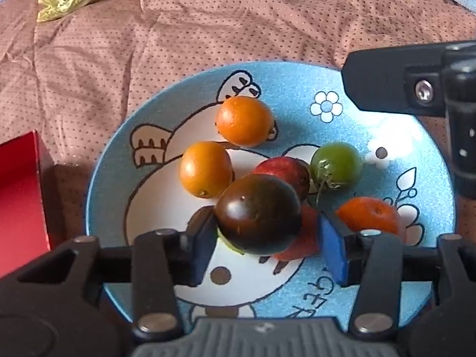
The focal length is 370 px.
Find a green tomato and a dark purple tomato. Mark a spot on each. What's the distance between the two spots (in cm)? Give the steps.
Green tomato: pixel (336, 162), depth: about 20.0 cm
Dark purple tomato: pixel (259, 214), depth: about 13.3 cm
Gap across the image: about 4.3 cm
Depth gap = 20.0 - 13.3 = 6.7 cm
Distance = sqrt(gap across the image^2 + depth gap^2) = sqrt(4.3^2 + 6.7^2) = 8.0 cm
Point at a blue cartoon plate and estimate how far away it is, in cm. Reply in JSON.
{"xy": [122, 164], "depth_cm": 21.0}
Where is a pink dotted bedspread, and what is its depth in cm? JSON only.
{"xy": [261, 11], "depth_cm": 34.3}
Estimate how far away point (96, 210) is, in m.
0.180
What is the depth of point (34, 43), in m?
0.340
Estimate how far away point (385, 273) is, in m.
0.078
